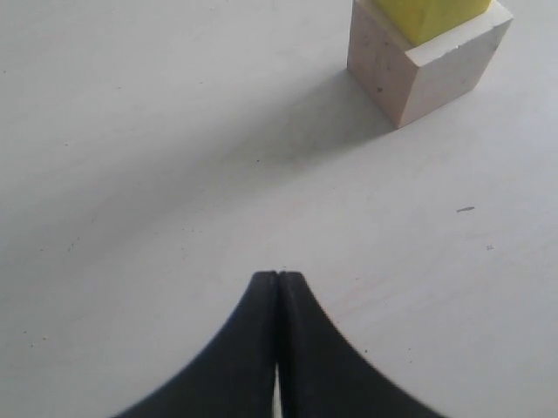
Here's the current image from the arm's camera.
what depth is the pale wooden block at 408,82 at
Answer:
around 308mm
